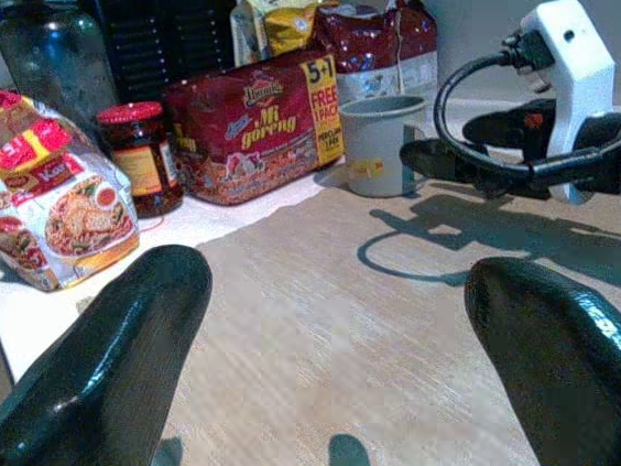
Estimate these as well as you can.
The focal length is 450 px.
<question>Give the 3D distance separating the spot at pixel (122, 235) and the spot at pixel (595, 93). Use a full sentence.</question>
<answer>Measured point to point, the spot at pixel (122, 235) and the spot at pixel (595, 93) are 35.0 centimetres apart.</answer>
<question>From this vantage point, how far off is the dark bottle at (55, 57)? Use a full sentence. Not visible? Then just say "N/A".</question>
<answer>From the viewpoint of this photo, the dark bottle at (55, 57) is 40.6 centimetres away.</answer>
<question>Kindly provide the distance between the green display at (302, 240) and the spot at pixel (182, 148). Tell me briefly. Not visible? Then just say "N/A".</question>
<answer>N/A</answer>
<question>need distance the spot at pixel (285, 78) to the spot at pixel (216, 131)
Use a full sentence.</question>
<answer>The spot at pixel (216, 131) lies at a distance from the spot at pixel (285, 78) of about 9.3 centimetres.</answer>
